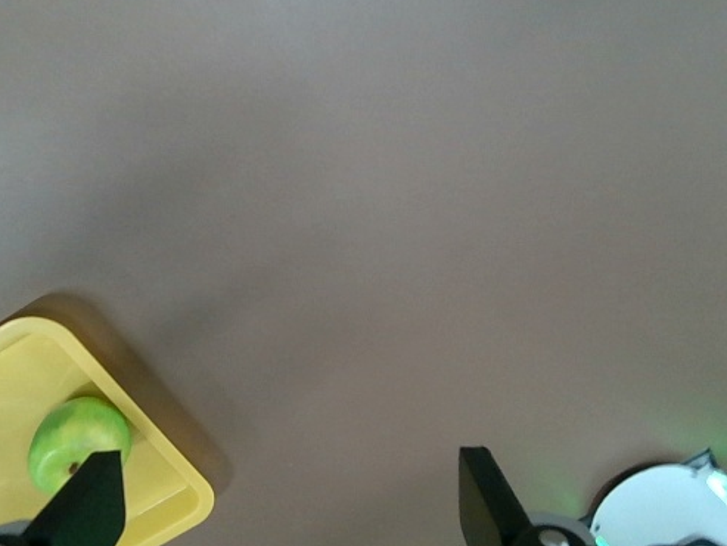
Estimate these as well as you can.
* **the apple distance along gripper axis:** 11.0 in
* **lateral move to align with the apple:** 7.6 in left
